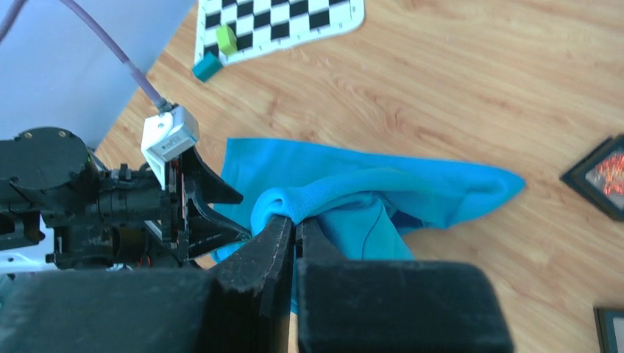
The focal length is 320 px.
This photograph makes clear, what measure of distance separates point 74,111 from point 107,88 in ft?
0.263

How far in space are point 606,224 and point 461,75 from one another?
9.59 inches

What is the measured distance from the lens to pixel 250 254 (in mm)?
89

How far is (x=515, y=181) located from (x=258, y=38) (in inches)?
18.68

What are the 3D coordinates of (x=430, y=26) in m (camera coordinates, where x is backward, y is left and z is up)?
(-0.470, -0.182, 0.222)

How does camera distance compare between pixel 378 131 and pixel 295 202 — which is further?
pixel 378 131

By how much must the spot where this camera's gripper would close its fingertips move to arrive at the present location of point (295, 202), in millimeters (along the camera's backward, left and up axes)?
(20, 0, 7)

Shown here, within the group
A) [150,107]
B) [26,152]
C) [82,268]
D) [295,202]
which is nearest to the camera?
[295,202]

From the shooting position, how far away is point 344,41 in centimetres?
51.6

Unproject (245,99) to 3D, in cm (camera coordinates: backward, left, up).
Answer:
(-56.1, 11.3, 13.3)

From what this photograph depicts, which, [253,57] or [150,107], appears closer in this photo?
[253,57]

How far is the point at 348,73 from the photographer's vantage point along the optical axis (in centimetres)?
50.0

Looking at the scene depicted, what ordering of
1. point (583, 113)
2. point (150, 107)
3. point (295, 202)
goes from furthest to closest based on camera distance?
point (150, 107) → point (583, 113) → point (295, 202)

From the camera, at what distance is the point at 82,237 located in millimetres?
435

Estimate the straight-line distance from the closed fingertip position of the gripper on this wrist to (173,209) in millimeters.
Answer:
221

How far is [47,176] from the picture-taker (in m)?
0.248

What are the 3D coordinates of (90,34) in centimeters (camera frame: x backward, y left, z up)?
(-60.1, 42.0, 26.9)

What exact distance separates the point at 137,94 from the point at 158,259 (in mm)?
356

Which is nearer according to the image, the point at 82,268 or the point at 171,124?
the point at 171,124

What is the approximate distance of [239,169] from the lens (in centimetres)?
52.9

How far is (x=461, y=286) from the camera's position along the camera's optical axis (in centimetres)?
3.3

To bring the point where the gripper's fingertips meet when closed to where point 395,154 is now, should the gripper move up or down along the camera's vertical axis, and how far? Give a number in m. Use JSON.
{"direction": "up", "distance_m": 0.046}

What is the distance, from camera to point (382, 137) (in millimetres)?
457

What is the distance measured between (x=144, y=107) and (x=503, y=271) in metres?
0.683

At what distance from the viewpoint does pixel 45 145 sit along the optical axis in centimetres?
25.5

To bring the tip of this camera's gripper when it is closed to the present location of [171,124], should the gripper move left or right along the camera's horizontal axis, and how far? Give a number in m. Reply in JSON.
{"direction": "left", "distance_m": 0.121}

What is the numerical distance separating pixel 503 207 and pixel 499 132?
0.318ft
